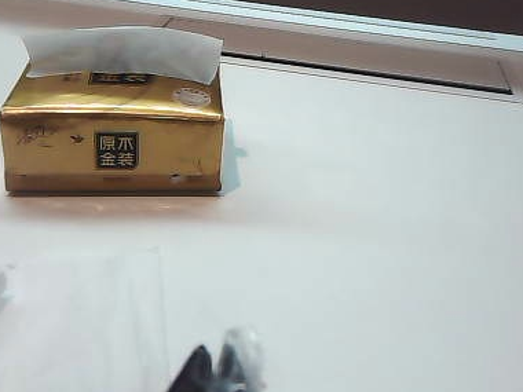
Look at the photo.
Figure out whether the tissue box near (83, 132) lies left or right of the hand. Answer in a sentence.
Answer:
Relative to the end effector, the tissue box near (83, 132) falls on the left.
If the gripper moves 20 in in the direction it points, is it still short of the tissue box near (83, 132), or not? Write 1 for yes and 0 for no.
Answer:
0
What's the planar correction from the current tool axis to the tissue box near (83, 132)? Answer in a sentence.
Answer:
In the end effector's frame, pointing the fingers straight at the tissue box near (83, 132) calls for a shift of 4.5 in left and 5.1 in down.
